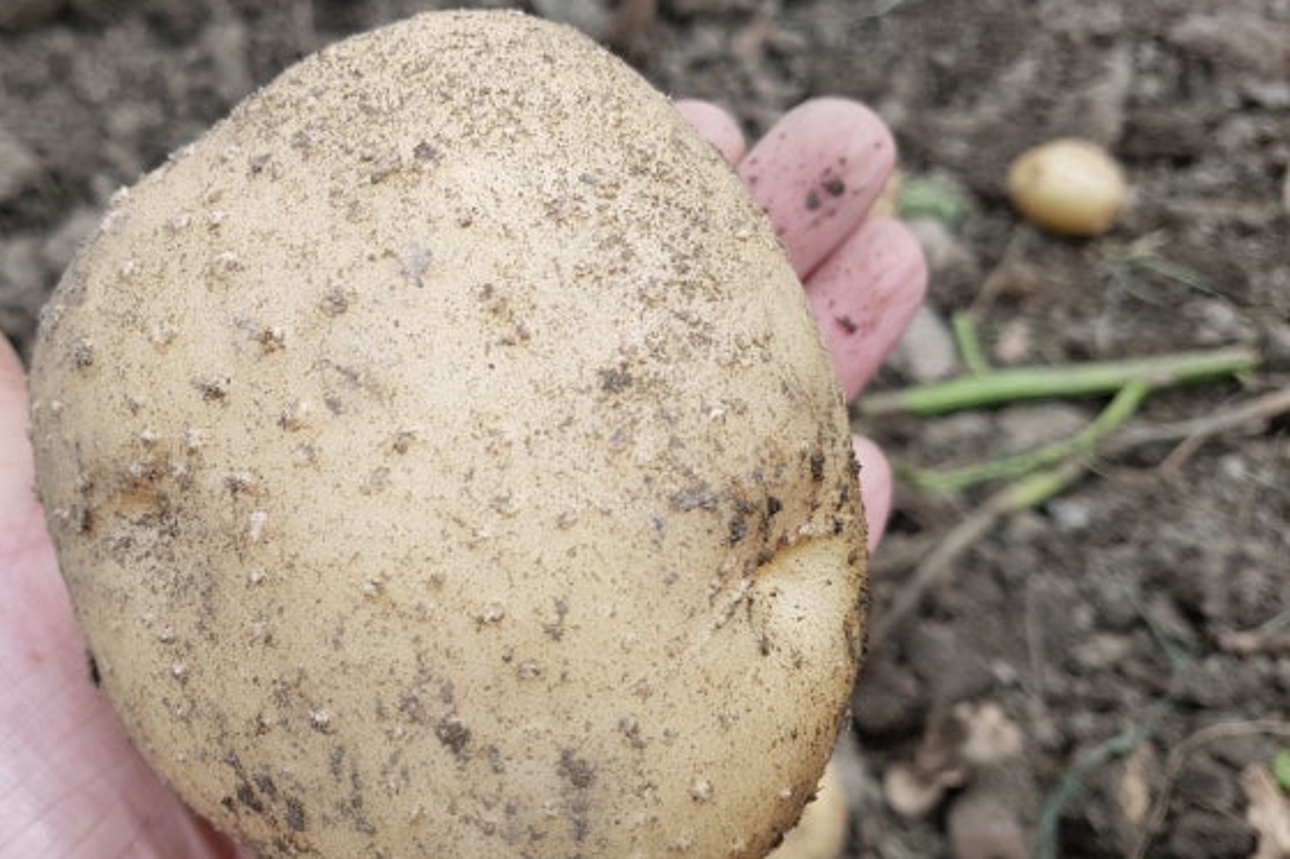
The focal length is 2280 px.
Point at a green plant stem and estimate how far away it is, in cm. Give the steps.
Pixel: (1060, 383)
Edge pixels: (858, 406), (1258, 355)
Apparent span = √((1258 − 858)² + (406 − 355)²) = 403 px
Physical span ≈ 10.1 cm
Distance from the camera = focal length × physical span ÷ apparent span = 2280 × 10.1 ÷ 403 = 57.1 cm
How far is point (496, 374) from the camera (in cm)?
39.0
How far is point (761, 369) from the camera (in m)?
0.401
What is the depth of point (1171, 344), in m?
0.580
